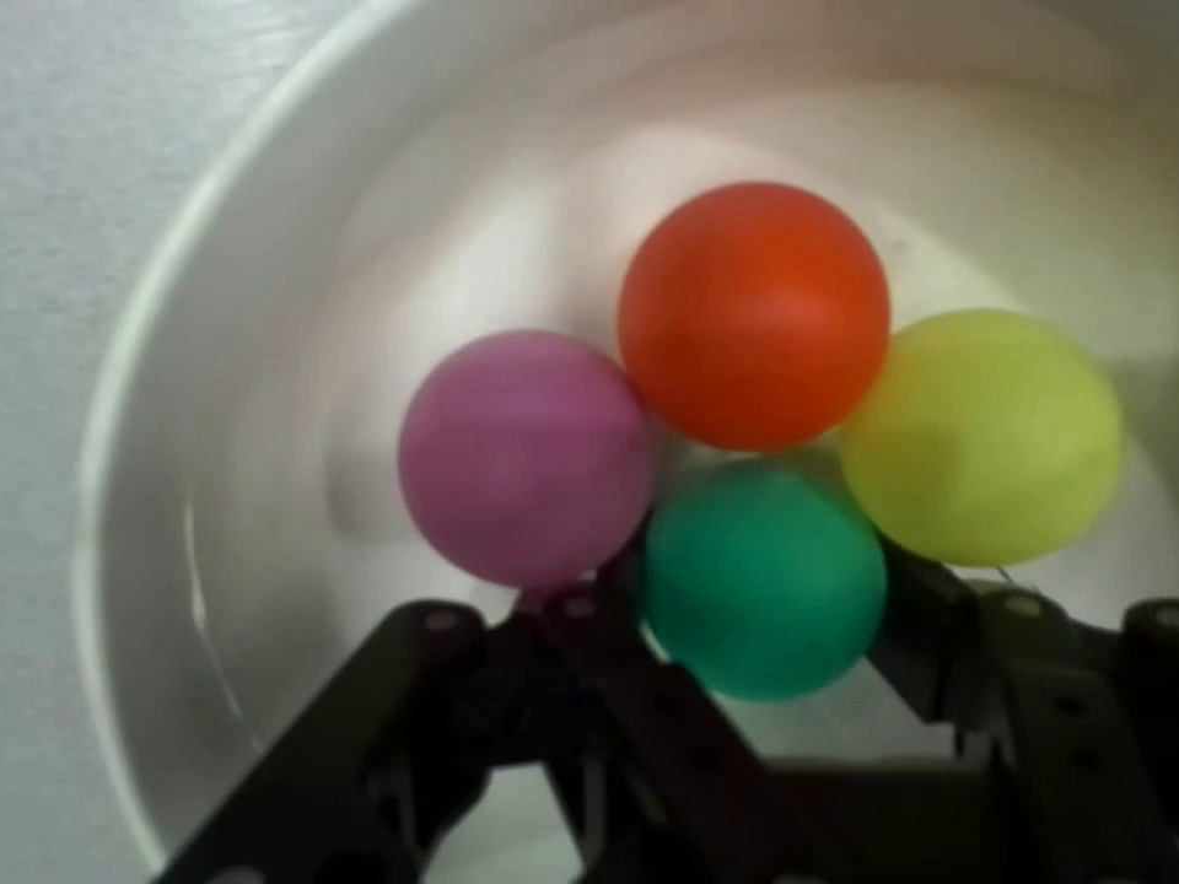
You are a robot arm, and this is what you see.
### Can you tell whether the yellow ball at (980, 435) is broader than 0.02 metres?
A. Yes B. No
A. Yes

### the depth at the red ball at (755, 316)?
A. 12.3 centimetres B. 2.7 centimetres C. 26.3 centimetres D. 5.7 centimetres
A. 12.3 centimetres

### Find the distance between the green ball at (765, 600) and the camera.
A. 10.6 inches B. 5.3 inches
B. 5.3 inches

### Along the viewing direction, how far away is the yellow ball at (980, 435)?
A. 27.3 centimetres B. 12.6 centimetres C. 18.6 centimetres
B. 12.6 centimetres

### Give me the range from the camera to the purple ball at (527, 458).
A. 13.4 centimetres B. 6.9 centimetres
A. 13.4 centimetres

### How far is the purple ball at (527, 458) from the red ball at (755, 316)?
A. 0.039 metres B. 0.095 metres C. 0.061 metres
A. 0.039 metres

